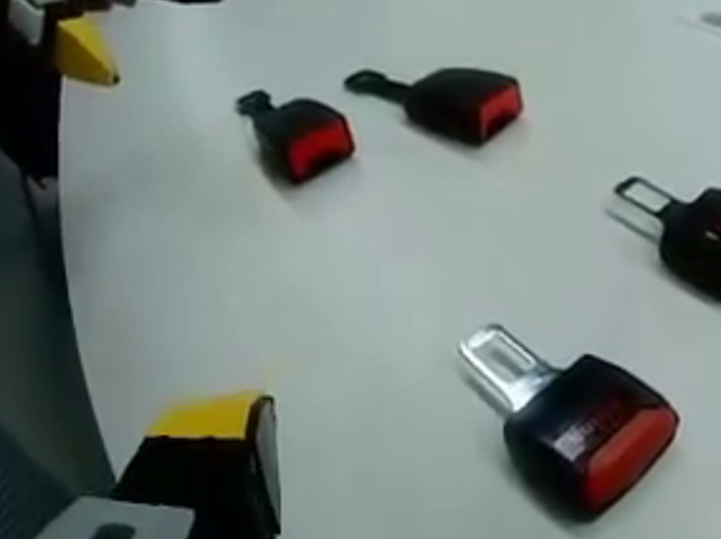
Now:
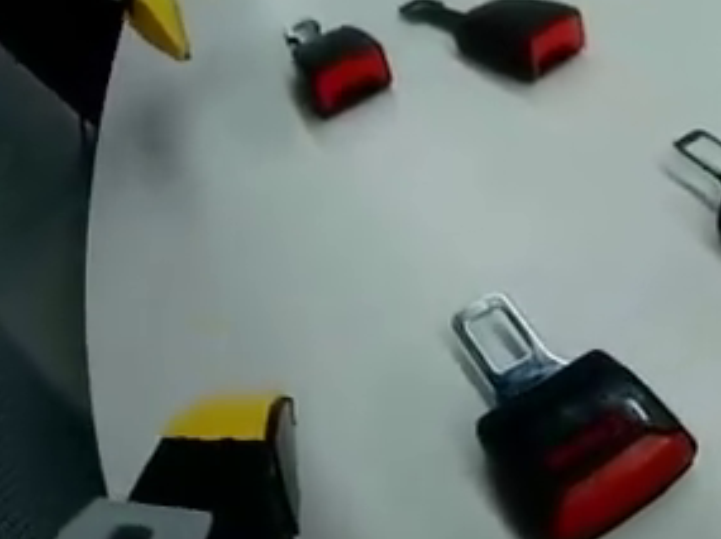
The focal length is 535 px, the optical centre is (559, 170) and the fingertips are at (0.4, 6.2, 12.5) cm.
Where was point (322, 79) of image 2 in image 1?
[292, 150]
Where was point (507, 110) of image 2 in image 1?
[460, 170]
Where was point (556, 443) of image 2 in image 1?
[571, 429]
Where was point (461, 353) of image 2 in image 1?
[470, 374]
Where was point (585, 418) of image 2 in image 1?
[591, 407]
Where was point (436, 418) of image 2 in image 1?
[458, 430]
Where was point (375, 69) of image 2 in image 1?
[339, 139]
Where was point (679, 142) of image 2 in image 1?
[618, 188]
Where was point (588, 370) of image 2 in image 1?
[584, 371]
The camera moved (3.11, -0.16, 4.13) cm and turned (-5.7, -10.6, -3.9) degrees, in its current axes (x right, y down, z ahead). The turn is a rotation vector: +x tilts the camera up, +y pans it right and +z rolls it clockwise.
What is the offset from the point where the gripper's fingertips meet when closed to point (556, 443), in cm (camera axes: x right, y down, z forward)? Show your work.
Match in image 1: (571, 429)
Lens distortion: large, but it has little effect on this depth
With the camera's turn undone = (571, 429) rotated by (5.7, 10.6, 3.9) degrees = (653, 374)
Disparity in x = 653 - 556 = 97 px
Pixels from centre = 653 - 559 = 94 px
Depth = (focal length * move right - pixels from centre * move ahead) / disparity = (535 * 3.11 - 94 * 4.13) / 97 = (1663.85 - 388.22) / 97 = 1275.63 / 97 = 13.2 cm
Right of the camera ≈ -0.1 cm
Down from the camera ≈ 7.5 cm
From the fingertips = (right, down, depth) - fingertips = (-0.1, 7.5, 13.2) - (0.4, 6.2, 12.5) = (-0.5, 1.3, 0.7) cm
Would closing now pinch that exact spot? maybe
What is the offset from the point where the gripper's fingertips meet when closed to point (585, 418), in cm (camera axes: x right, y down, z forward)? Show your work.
Match in image 1: (591, 407)
Lens distortion: large, but it has little effect on this depth
With the camera's turn undone = (591, 407) rotated by (5.7, 10.6, 3.9) degrees = (675, 356)
Disparity in x = 675 - 585 = 90 px
Pixels from centre = 675 - 559 = 116 px
Depth = (focal length * move right - pixels from centre * move ahead) / disparity = (535 * 3.11 - 116 * 4.13) / 90 = (1663.85 - 479.08) / 90 = 1184.77 / 90 = 13.2 cm
Right of the camera ≈ 0.7 cm
Down from the camera ≈ 6.7 cm
From the fingertips = (right, down, depth) - fingertips = (0.7, 6.7, 13.2) - (0.4, 6.2, 12.5) = (0.3, 0.5, 0.7) cm
Would closing now pinch that exact spot? maybe
